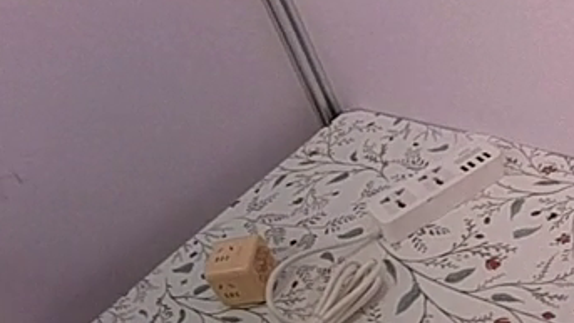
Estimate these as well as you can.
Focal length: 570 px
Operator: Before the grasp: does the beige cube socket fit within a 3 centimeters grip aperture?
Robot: nope
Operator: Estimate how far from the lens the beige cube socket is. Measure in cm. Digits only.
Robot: 59.6
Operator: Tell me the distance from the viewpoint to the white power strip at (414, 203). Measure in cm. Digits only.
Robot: 58.4
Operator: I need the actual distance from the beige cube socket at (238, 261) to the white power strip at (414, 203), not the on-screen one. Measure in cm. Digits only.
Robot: 19.4
